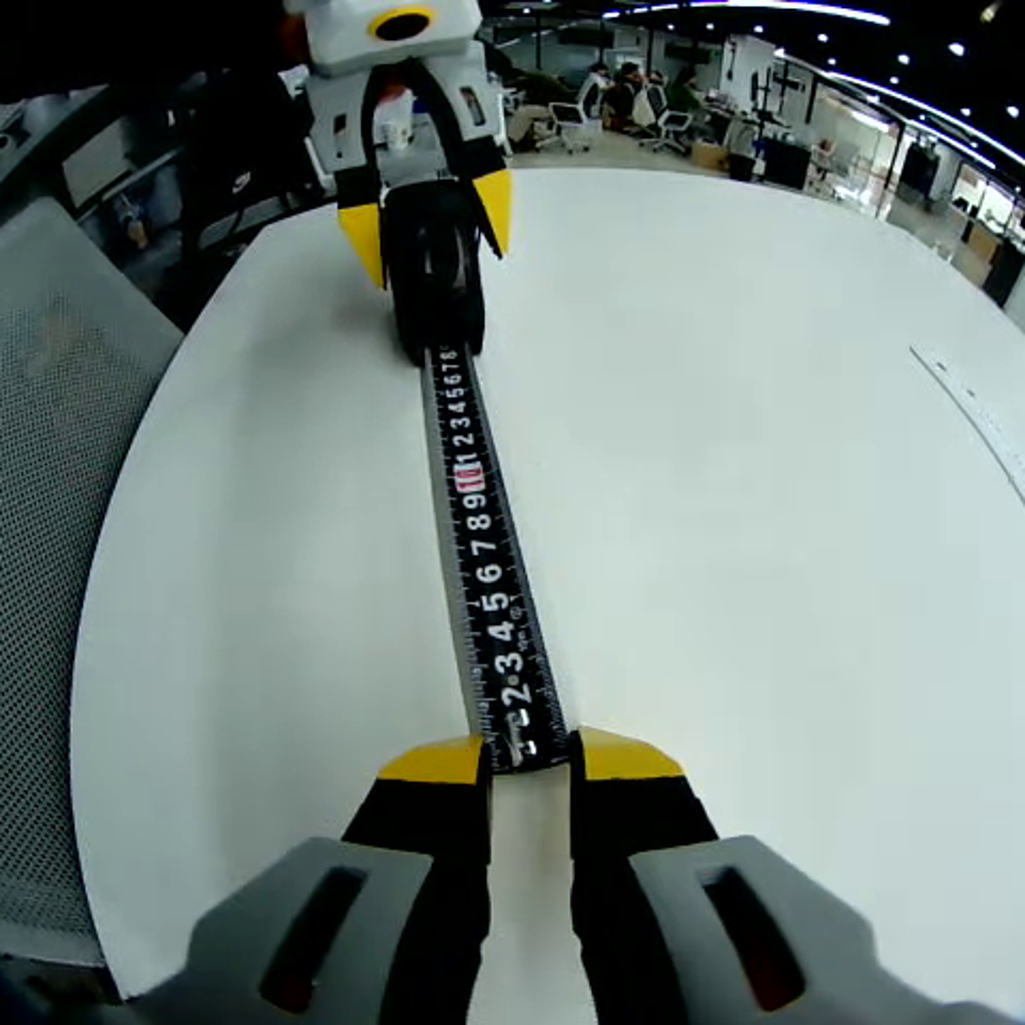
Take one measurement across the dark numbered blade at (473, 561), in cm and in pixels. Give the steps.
True size ≈ 2.5 cm
Edge pixels: (444, 569), (519, 551)
Size in the image = √((519 − 444)² + (569 − 551)²) = 77 px
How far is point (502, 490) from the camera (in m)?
0.162
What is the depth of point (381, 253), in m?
0.191
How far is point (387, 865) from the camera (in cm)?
5.4
